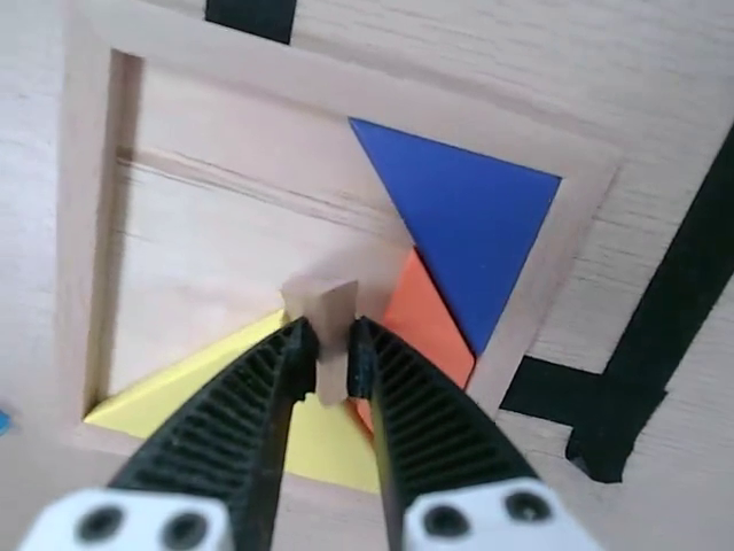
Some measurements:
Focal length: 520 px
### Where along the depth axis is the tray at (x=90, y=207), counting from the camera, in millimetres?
125 millimetres

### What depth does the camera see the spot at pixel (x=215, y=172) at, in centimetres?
12.5 centimetres

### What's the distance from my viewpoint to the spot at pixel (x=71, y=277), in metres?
0.137 metres

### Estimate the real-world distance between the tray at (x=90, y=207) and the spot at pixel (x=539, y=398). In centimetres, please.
12.9 centimetres

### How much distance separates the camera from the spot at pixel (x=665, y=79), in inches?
4.4 inches

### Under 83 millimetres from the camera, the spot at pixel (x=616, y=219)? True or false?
false

